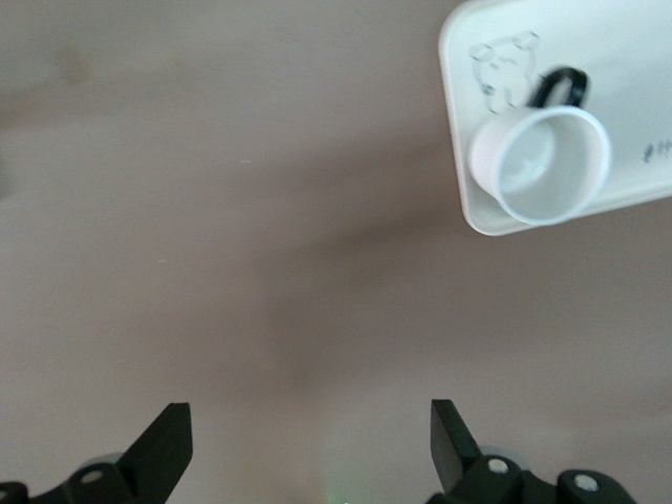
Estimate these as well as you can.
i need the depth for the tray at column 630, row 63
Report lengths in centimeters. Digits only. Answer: 37.6
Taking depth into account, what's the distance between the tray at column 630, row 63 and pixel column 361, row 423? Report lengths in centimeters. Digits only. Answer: 49.9
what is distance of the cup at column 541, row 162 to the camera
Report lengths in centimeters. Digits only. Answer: 41.1
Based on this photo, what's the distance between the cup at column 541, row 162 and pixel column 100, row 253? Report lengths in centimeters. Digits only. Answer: 47.8
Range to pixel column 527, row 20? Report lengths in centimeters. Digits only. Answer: 36.0
